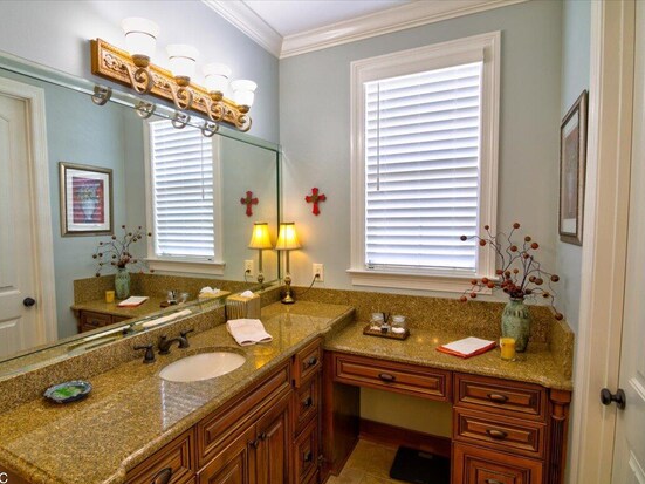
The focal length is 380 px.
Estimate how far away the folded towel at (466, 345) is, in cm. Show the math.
Edge pixels: (436, 348), (496, 342)
True span ≈ 31.4 cm
Span in the image = √((496 - 436)² + (348 - 342)²) = 60 px
Distance = focal length · true span / span in the image = 380 · 31.4 / 60 = 198.9 cm
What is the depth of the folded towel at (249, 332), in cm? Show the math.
Edge pixels: (226, 322), (272, 339)
True span ≈ 24.7 cm
Span in the image = √((272 - 226)² + (339 - 322)²) = 49 px
Distance = focal length · true span / span in the image = 380 · 24.7 / 49 = 191.6 cm
